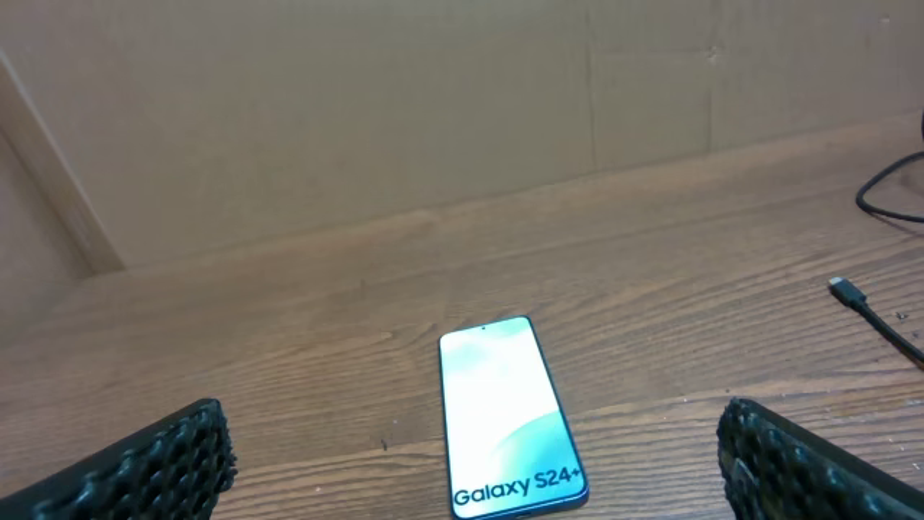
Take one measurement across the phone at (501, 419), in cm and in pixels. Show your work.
Real size ≈ 7.5 cm
Edge pixels: (446, 429), (561, 409)
Size in the image = √((561 - 446)² + (429 - 409)²) = 117 px
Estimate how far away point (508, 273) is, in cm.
45.3
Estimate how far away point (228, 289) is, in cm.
54.5
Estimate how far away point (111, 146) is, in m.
0.584
